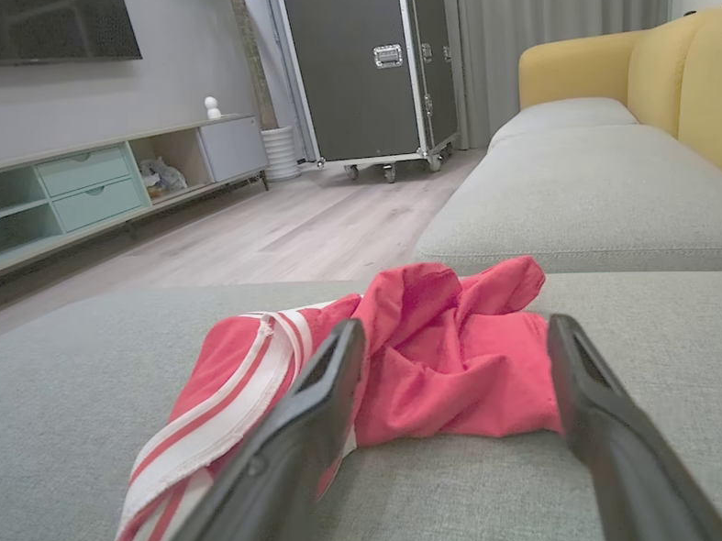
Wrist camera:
Operator: What depth does the camera see pixel [102, 201] at (metres)? Answer in JSON.
Robot: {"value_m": 2.28}
Operator: Out of pixel [598, 302] and the grey wall near [45, 104], which is closer in? Answer in JSON.
Robot: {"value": "pixel [598, 302]"}
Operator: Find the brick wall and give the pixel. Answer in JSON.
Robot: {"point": null}
Operator: Depth to pixel [63, 257], please. Measure in metres. Answer in JSON.
Robot: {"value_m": 2.50}
